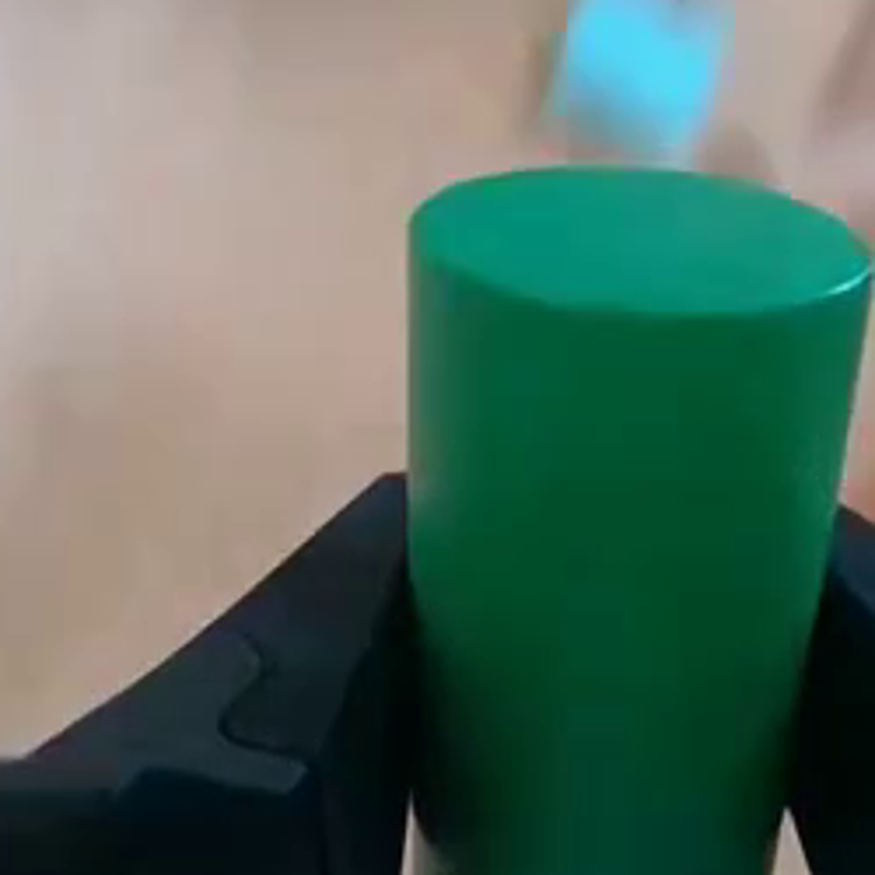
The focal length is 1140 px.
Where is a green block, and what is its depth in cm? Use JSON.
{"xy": [638, 302], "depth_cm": 6.5}
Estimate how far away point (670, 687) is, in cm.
7.3
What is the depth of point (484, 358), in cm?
6.9
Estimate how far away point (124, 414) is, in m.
0.224
